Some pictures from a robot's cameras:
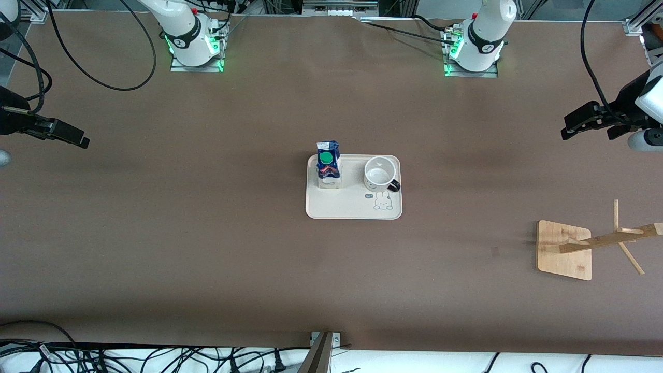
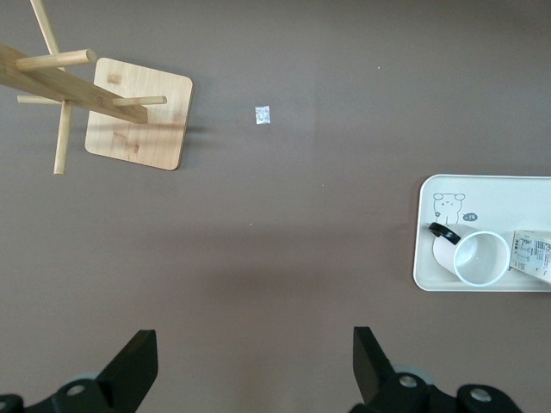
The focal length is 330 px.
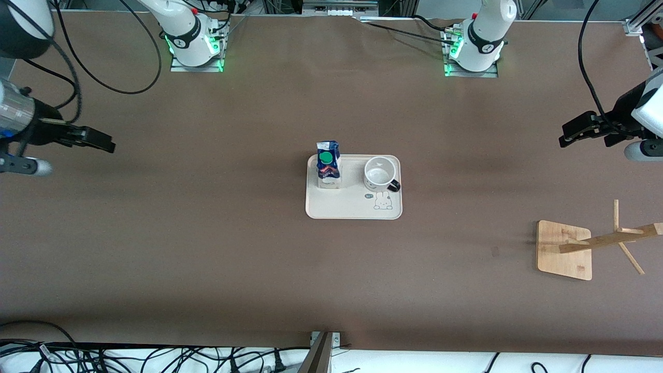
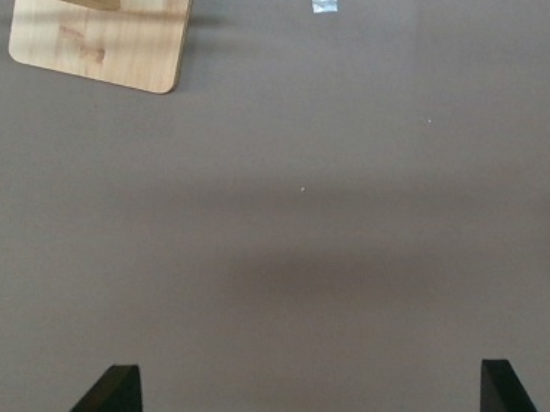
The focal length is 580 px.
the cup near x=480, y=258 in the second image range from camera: 23.3 inches
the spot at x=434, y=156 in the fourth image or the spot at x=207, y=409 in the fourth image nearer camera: the spot at x=434, y=156 in the fourth image
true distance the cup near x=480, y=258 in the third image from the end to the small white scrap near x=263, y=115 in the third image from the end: 18.2 inches
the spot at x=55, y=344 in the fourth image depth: 25.8 inches
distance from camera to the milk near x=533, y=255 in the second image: 22.5 inches
